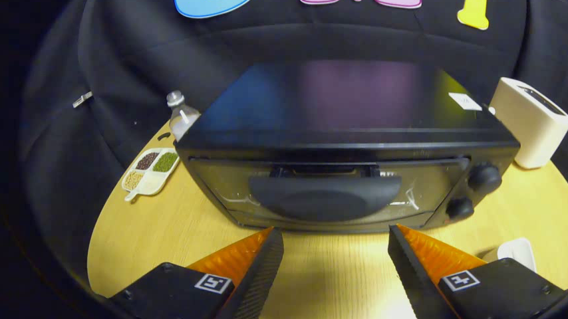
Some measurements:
How far is the wide dark handle located at (325, 197) from me, looking through this camera? Roughly is fine. 16 centimetres.
How far from the camera would you say the pale wooden bench located at (334, 294) is? Roughly is fine. 21 centimetres.
which one closer to camera, the spot at (457, 103) or the spot at (472, 237)? The spot at (457, 103).
The wide dark handle located at (325, 197) is how far from the pale wooden bench located at (334, 294)? Roughly is fine. 17 centimetres.
Tell me the distance from the viewpoint to the spot at (294, 202). Roughly is fine. 17 centimetres.
